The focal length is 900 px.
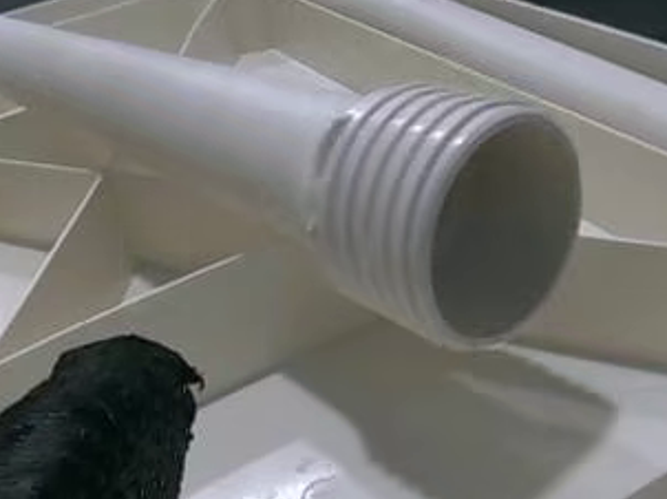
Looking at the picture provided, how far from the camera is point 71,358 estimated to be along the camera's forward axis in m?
0.095

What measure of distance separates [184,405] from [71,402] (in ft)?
0.054

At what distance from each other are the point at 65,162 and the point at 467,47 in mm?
152

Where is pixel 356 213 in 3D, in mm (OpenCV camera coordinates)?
(5, -7, 181)

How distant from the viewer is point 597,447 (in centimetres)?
18.0

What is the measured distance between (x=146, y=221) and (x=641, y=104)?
0.493ft

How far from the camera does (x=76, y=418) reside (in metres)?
0.078

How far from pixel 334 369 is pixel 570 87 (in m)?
0.139

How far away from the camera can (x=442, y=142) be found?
0.552 ft

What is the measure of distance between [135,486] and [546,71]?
26.0 cm

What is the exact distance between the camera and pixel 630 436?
18.0 centimetres

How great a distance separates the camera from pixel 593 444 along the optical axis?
181 mm

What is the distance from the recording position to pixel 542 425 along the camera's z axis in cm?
18.8

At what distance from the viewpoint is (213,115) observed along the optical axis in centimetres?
21.8

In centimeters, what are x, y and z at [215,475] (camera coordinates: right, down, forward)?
(-2.5, 4.8, 19.5)

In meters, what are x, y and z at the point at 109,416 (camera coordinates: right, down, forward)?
(-0.019, 0.015, 0.081)

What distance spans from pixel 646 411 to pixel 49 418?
140 millimetres

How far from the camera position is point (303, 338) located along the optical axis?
221 mm
